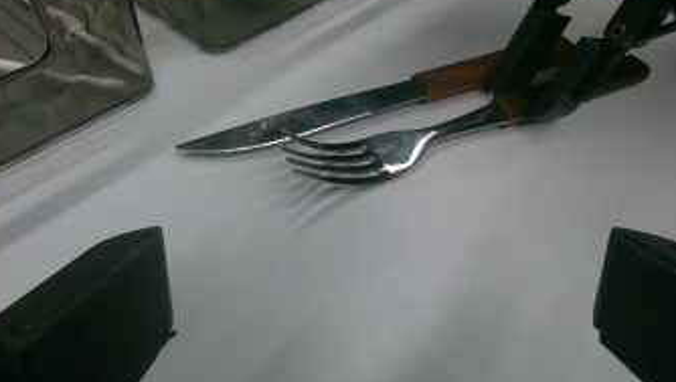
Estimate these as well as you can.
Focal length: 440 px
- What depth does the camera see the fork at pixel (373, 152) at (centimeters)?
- 18.1 centimeters
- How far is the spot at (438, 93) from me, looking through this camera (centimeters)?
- 20.5 centimeters
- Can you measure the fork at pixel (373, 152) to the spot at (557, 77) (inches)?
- 3.4 inches
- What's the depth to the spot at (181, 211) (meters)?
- 0.157 meters
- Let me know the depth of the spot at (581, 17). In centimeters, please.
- 27.5 centimeters
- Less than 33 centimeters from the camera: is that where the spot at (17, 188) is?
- yes
